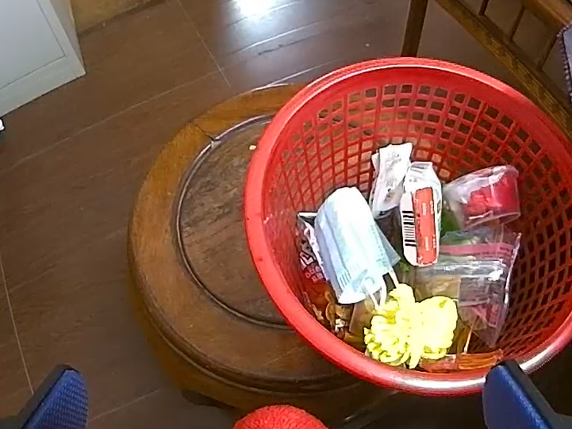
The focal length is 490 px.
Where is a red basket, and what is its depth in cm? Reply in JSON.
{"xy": [563, 199], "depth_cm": 26.5}
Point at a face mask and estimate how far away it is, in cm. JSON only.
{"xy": [353, 247], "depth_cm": 28.2}
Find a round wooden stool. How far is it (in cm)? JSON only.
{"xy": [190, 278], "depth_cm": 41.8}
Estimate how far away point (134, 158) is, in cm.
89.5
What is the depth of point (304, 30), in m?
1.076
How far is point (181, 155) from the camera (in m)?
0.466
